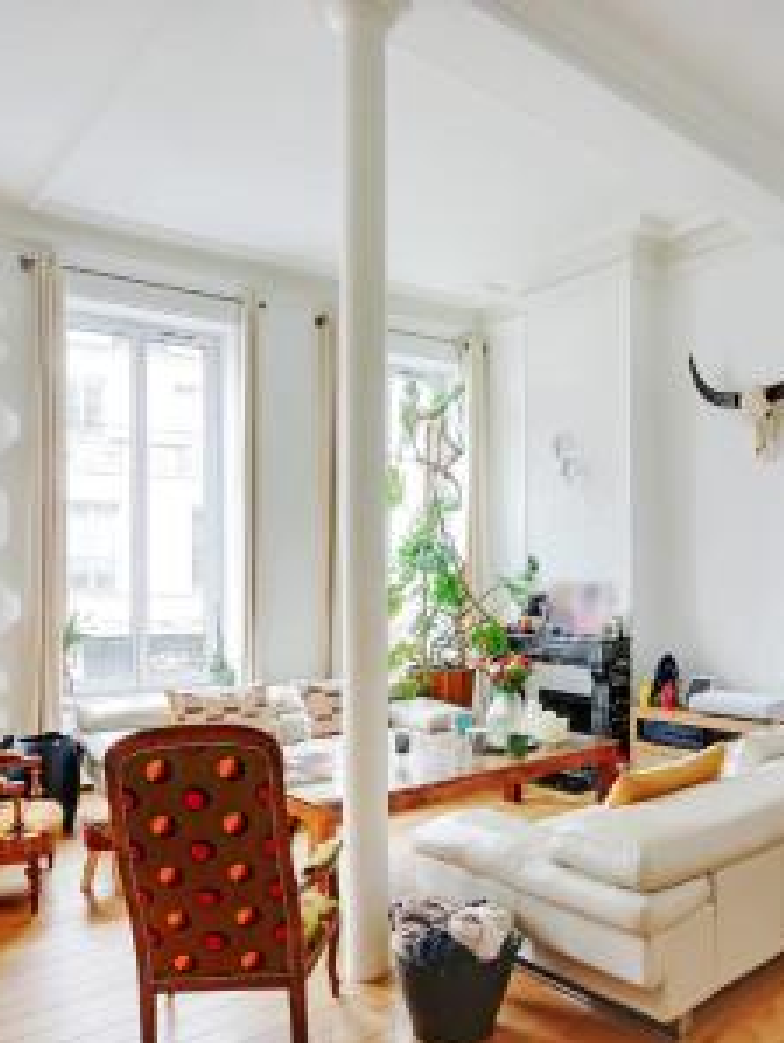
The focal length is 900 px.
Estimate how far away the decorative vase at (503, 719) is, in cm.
480.9
